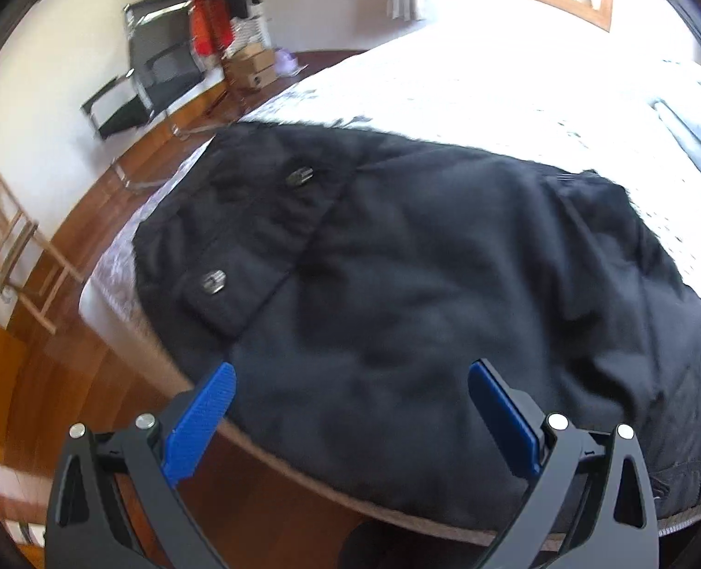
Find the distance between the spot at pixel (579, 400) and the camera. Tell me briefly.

I'd estimate 10.4 cm.

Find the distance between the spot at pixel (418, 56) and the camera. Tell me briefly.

I'd estimate 53.6 cm.

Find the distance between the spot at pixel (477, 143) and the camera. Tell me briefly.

I'd estimate 27.5 cm.

